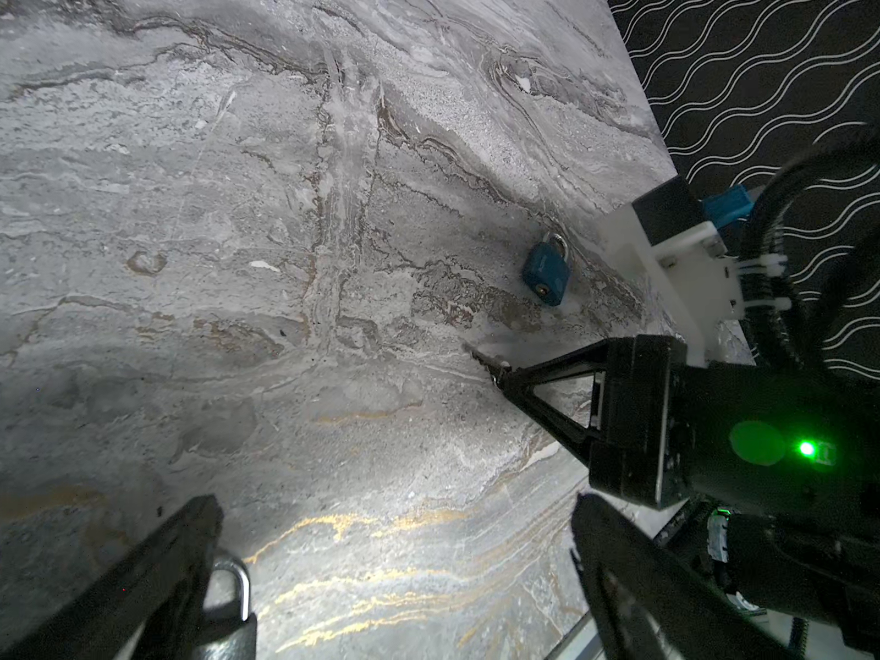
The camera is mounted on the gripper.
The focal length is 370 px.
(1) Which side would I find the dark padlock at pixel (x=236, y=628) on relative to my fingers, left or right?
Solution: left
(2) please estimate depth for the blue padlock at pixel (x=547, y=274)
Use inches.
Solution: approx. 11.4 in
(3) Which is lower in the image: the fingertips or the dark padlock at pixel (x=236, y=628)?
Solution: the dark padlock at pixel (x=236, y=628)
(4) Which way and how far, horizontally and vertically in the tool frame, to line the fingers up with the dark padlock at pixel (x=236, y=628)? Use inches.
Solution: left by 2.4 in, down by 3.1 in
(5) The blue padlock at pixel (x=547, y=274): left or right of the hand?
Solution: right
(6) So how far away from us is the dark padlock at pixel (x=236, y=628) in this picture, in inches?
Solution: approx. 5.6 in
